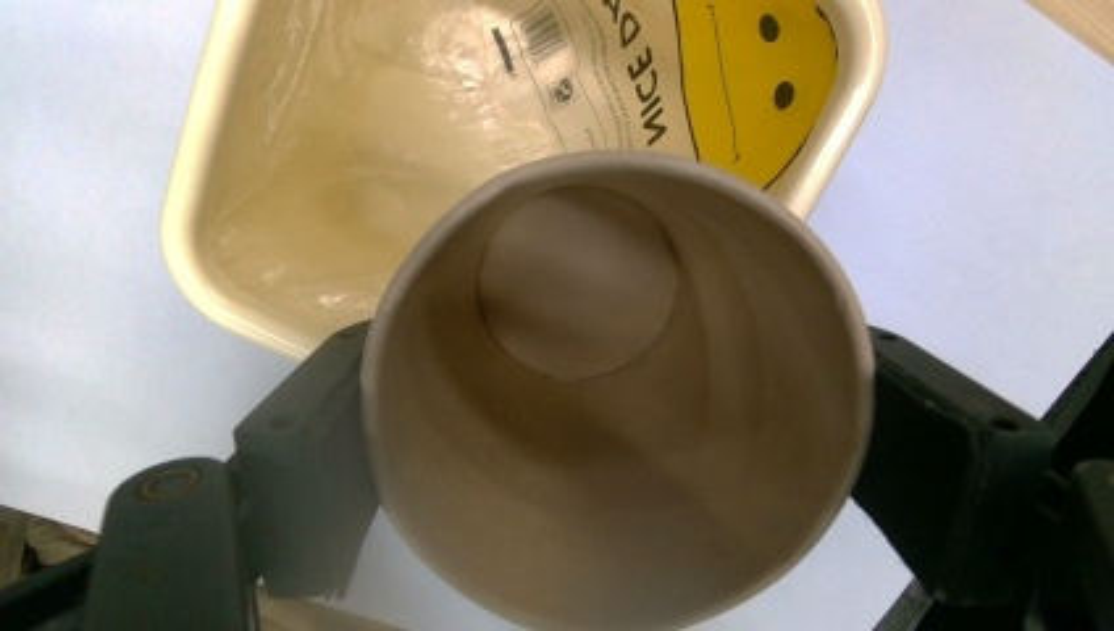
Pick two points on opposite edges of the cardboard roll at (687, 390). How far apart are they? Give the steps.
Actual size ≈ 6.4 cm
Edge pixels: (363, 390), (868, 390)
Size in pixels = 868 − 363 = 505 px
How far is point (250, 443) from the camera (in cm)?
6.2
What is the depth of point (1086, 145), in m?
0.312
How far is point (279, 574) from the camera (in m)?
0.067
